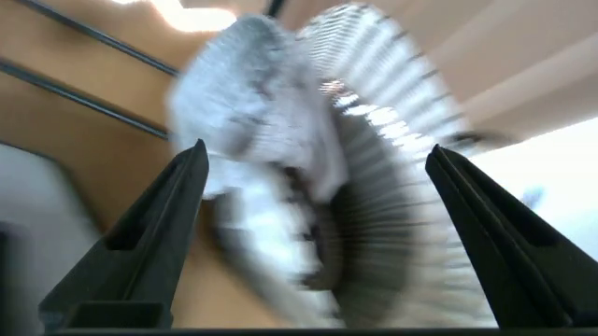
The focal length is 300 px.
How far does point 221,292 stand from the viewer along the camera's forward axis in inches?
26.69

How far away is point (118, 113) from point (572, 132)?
41.79 inches

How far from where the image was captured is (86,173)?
0.614 meters

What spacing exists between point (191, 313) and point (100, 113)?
0.469 m

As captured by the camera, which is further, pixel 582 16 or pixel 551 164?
pixel 551 164

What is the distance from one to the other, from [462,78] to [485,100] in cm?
9.2

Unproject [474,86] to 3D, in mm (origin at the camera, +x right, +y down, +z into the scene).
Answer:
(443, -212, 753)

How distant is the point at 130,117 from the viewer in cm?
66.4

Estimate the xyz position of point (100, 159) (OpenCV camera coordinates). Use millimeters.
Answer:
(-412, -24, 629)

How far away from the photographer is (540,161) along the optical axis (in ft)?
2.619

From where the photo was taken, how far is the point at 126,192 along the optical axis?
2.092 feet

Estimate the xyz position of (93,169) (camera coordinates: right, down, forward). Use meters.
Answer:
(-0.420, -0.003, 0.621)

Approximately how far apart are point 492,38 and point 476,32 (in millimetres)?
43

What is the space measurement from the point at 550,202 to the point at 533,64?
0.338m

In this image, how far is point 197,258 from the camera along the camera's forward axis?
0.672 metres

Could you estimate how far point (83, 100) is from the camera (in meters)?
0.630

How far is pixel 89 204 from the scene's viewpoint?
0.605 m

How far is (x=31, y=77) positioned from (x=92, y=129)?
0.478 ft

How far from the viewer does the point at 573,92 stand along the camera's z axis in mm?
667
